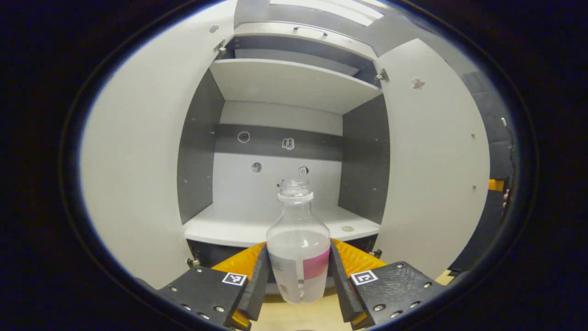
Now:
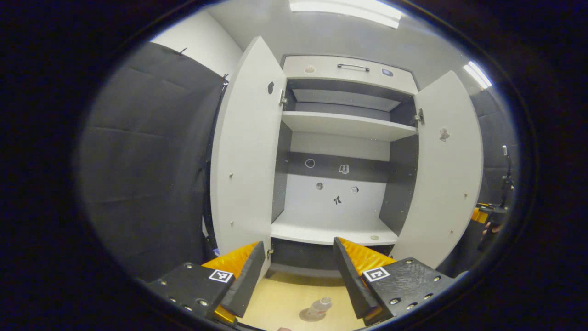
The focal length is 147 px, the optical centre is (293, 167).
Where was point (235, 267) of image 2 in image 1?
on the gripper
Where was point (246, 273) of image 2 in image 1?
on the gripper
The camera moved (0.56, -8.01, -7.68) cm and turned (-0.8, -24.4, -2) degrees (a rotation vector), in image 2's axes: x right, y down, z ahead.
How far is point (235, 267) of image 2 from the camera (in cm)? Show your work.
Same point in image 1: it moves with the camera, so can't triangulate
Depth by eye ≈ 8.9 cm
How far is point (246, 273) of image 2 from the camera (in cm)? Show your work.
Same point in image 1: it moves with the camera, so can't triangulate
Depth by eye ≈ 8.4 cm
